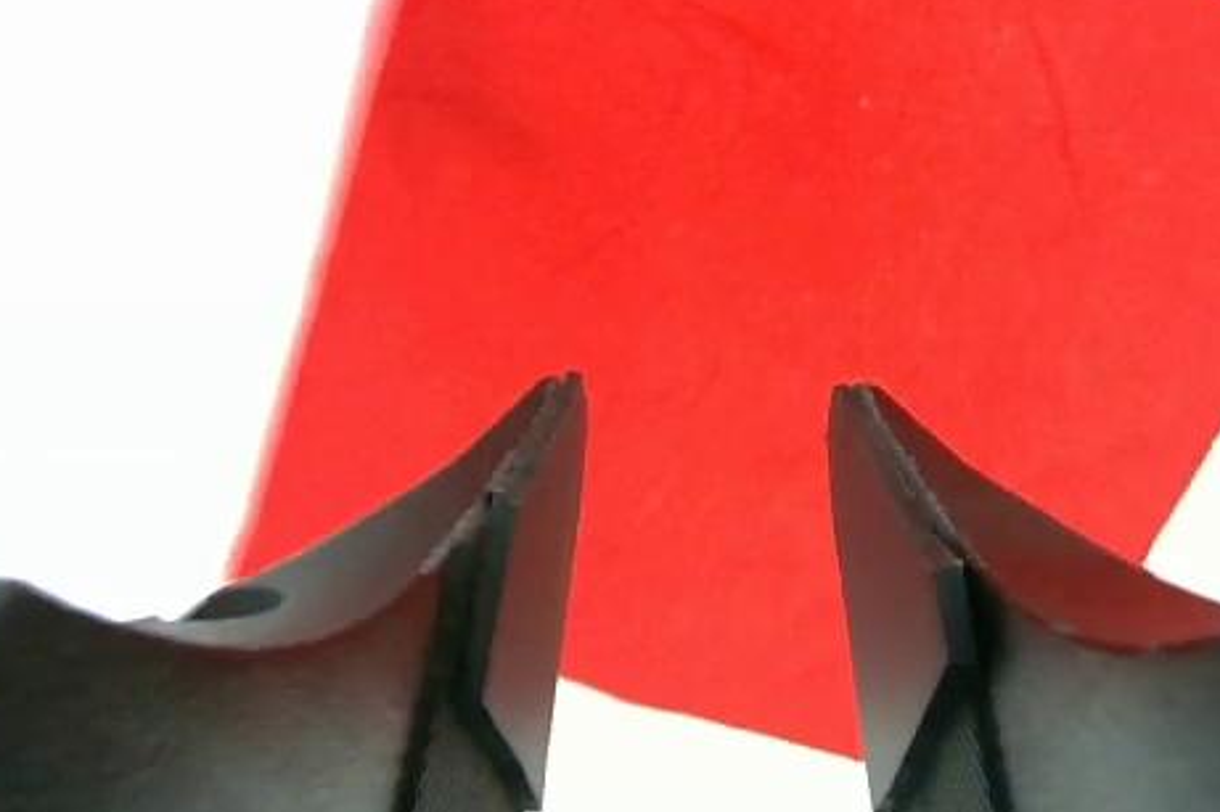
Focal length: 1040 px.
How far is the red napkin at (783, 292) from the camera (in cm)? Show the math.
Physical size ≈ 20.3 cm
Edge pixels: (366, 109), (1192, 472)
Apparent size = √((1192 − 366)² + (472 − 109)²) = 902 px
Depth = focal length × physical size / apparent size = 1040 × 20.3 / 902 = 23.4 cm
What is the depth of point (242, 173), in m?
0.215
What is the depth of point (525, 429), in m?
0.125
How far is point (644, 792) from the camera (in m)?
0.268
